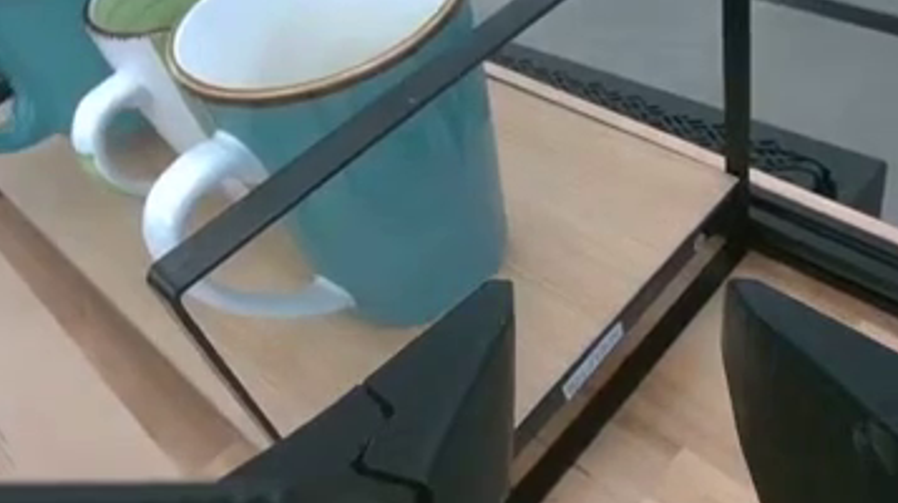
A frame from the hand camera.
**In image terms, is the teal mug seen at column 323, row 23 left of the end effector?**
yes

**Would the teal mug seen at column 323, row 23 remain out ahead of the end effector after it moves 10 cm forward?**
yes

